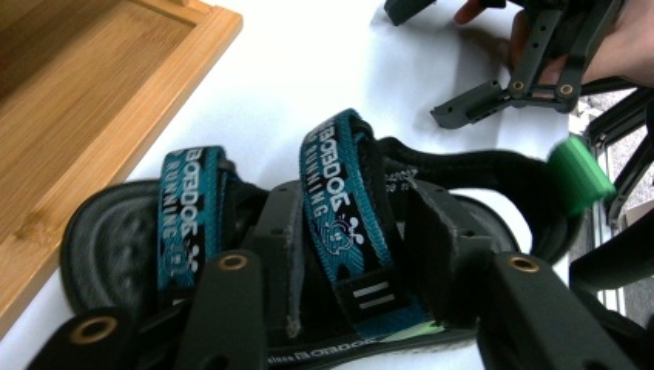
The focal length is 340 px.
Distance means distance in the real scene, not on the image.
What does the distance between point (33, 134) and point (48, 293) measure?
0.079 meters

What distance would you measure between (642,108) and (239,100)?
4.404ft

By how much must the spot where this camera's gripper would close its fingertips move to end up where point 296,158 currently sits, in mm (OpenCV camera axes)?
(-27, -21, 75)

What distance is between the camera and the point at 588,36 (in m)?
0.163

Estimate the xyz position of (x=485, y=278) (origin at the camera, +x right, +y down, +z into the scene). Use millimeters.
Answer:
(33, 19, 68)

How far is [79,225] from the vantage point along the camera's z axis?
0.121 m

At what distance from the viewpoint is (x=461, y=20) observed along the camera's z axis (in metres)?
0.250

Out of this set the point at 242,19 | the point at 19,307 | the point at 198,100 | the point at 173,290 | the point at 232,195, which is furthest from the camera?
the point at 242,19

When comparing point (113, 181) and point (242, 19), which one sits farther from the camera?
point (242, 19)

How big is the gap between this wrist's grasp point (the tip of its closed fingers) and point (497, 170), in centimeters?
4.9

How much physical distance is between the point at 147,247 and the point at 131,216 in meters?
0.014

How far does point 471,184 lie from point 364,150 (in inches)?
1.80

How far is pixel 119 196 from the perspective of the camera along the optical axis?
5.06 inches

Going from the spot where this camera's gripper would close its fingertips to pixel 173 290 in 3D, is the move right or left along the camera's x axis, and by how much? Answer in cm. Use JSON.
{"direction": "left", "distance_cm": 4.9}

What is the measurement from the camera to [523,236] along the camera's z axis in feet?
0.634

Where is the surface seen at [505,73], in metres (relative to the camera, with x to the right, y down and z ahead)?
(0.136, -0.084, 0.252)

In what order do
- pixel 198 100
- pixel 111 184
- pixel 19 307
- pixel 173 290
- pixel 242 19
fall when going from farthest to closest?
pixel 242 19, pixel 198 100, pixel 111 184, pixel 19 307, pixel 173 290

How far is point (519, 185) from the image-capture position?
0.109 metres

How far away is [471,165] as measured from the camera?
117 millimetres

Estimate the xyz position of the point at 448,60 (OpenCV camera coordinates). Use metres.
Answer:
(0.091, -0.091, 0.246)

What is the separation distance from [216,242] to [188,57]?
0.141 metres

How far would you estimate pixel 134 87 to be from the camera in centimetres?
18.4

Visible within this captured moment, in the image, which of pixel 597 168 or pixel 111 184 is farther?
pixel 111 184

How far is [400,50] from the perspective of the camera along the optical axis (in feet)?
0.792

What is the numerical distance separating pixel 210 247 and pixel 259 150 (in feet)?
0.309

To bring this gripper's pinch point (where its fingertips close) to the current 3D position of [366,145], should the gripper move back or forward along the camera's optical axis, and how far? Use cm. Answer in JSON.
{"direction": "back", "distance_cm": 2.0}

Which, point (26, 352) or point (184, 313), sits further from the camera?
point (26, 352)
